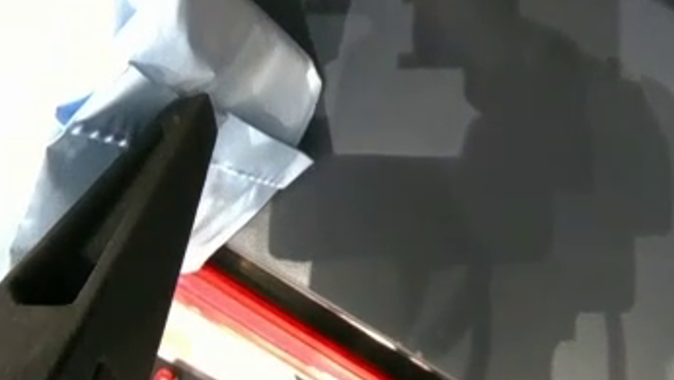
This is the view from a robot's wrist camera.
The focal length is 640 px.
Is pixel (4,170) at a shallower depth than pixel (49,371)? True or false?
false
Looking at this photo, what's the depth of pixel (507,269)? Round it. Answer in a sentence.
Pixel (507,269) lies at roughly 0.19 metres from the camera.
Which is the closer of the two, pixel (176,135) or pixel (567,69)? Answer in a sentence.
Depth-wise, of pixel (176,135) and pixel (567,69), the nearer is pixel (176,135).
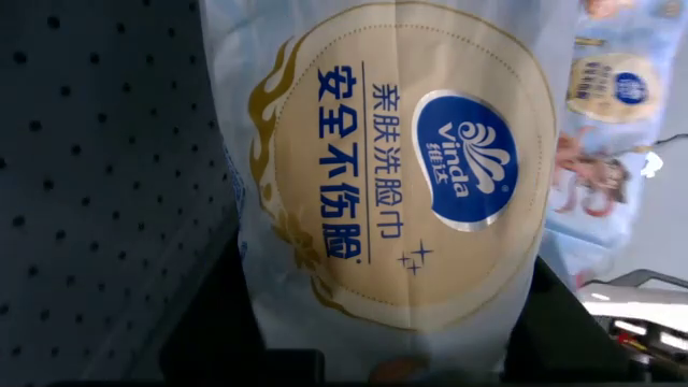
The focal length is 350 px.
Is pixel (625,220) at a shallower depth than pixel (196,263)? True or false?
true
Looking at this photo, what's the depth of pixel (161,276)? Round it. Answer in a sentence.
Pixel (161,276) lies at roughly 0.30 metres from the camera.
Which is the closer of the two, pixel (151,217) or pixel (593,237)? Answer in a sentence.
Depth-wise, of pixel (151,217) and pixel (593,237), the nearer is pixel (593,237).
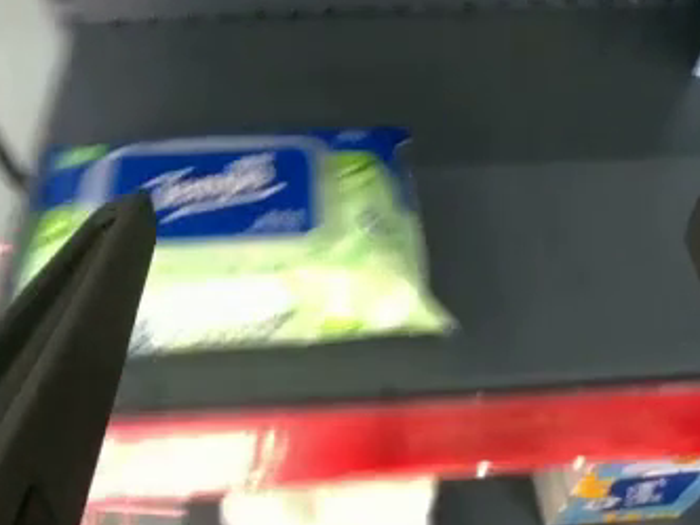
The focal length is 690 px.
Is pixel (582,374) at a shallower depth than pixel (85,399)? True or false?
false
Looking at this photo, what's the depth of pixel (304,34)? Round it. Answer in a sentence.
Pixel (304,34) lies at roughly 0.47 metres from the camera.
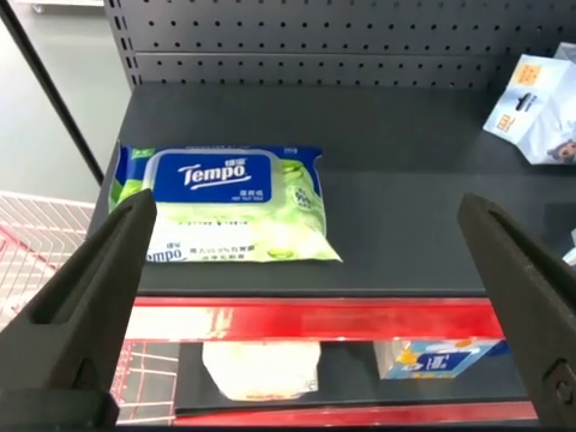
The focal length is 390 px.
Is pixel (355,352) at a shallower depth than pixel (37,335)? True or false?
false
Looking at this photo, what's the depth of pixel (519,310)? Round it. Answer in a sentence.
Pixel (519,310) lies at roughly 0.10 metres from the camera.
